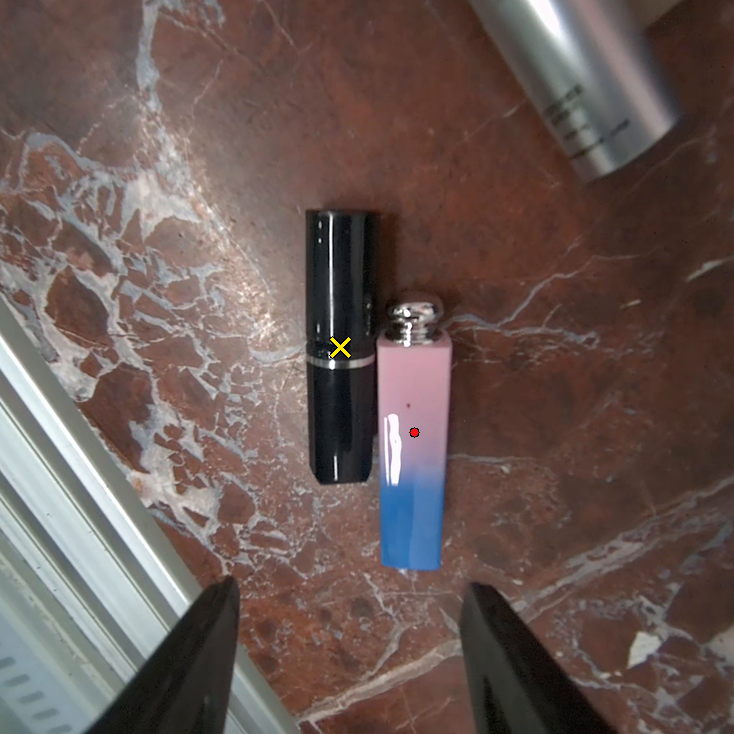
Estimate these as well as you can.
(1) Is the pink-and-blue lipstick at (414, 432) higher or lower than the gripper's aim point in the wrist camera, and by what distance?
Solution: 17 mm up.
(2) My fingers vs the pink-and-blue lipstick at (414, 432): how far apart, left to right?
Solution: 18 mm right.
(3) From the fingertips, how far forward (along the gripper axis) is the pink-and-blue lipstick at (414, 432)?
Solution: 37 mm.
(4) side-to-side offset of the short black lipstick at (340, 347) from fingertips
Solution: 3 mm left.
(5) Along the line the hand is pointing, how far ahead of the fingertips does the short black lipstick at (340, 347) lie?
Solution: 44 mm.
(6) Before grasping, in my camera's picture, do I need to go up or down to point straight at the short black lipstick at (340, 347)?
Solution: Up.
